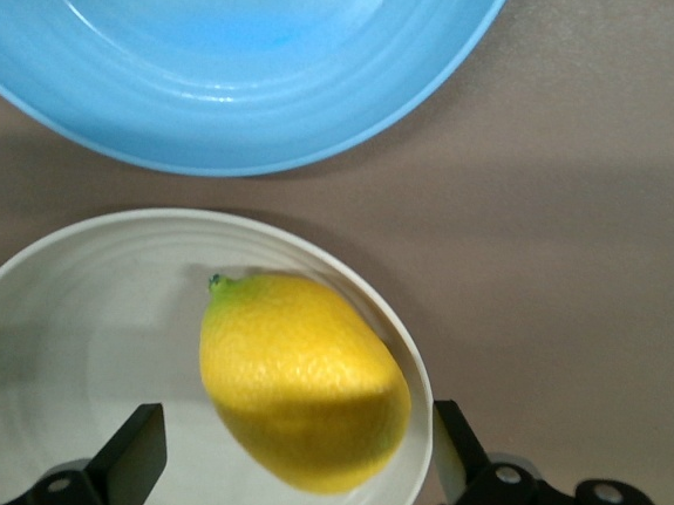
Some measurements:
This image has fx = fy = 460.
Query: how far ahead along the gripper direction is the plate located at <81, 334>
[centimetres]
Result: approx. 3.1 centimetres
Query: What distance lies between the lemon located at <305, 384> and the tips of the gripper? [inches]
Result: approx. 1.0 inches
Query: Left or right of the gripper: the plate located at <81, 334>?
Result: left
